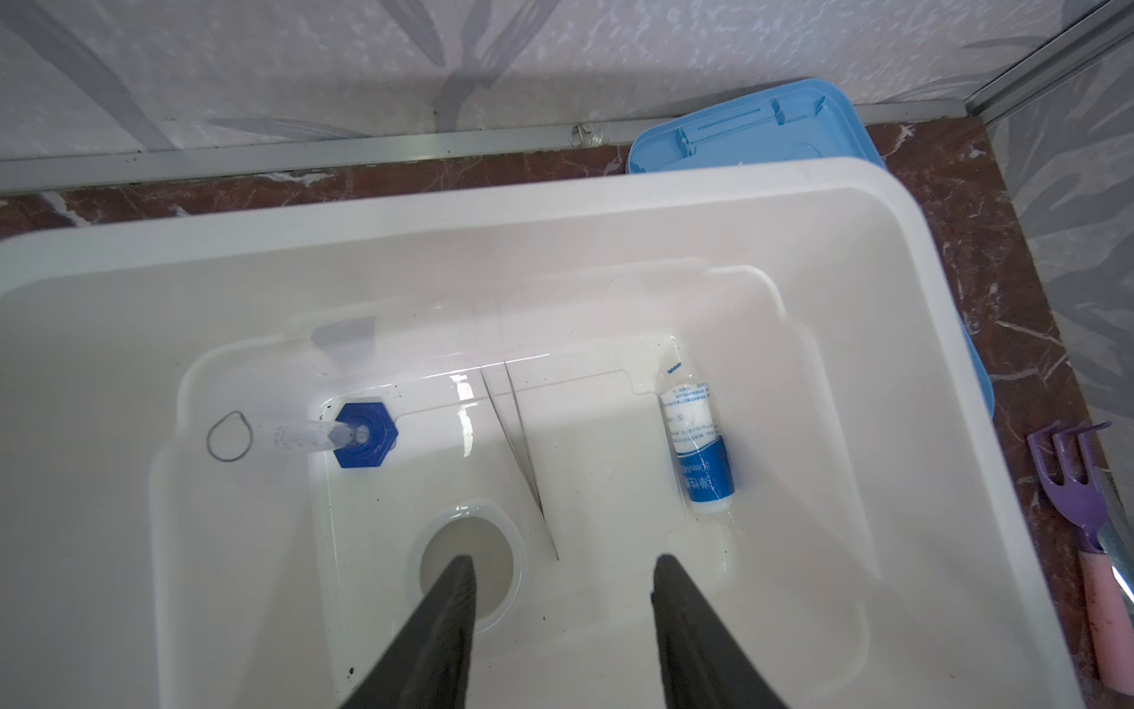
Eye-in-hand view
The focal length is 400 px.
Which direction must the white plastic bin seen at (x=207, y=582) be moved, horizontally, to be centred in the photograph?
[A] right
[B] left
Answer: A
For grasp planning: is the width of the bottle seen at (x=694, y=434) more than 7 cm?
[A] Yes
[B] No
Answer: B
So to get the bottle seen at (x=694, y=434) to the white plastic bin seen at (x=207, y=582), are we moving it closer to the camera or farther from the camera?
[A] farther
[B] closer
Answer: B
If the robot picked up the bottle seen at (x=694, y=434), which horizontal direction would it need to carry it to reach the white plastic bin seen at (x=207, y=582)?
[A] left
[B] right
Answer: A
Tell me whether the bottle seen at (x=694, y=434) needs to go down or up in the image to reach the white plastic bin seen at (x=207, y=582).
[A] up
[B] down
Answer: B
